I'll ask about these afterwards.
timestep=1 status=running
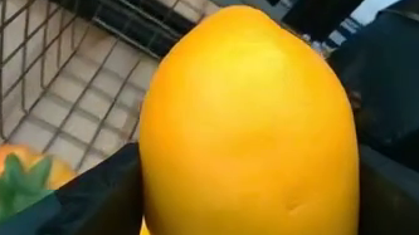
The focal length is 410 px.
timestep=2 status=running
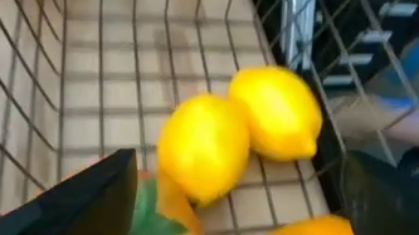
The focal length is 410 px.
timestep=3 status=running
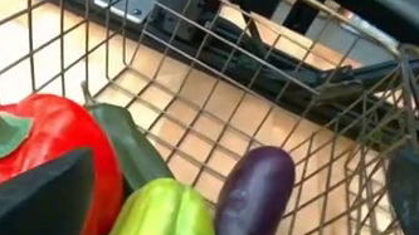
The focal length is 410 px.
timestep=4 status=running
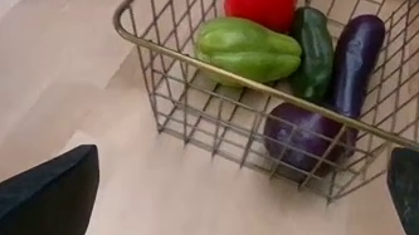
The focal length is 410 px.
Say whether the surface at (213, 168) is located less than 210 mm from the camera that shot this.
No
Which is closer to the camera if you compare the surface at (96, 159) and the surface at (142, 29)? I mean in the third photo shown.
surface at (96, 159)
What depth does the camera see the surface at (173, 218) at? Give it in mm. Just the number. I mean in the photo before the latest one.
184
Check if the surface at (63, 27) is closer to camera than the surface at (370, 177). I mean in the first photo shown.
No
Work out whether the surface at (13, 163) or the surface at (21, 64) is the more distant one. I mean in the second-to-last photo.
surface at (21, 64)
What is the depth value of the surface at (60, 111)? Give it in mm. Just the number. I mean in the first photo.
306
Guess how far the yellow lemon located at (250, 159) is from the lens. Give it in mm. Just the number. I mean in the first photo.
89
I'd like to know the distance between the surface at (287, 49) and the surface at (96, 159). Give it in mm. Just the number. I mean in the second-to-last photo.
344
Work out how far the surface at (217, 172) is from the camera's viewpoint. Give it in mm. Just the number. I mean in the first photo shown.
89
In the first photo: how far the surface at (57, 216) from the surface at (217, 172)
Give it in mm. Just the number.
35
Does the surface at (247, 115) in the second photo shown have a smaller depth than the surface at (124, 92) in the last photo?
Yes
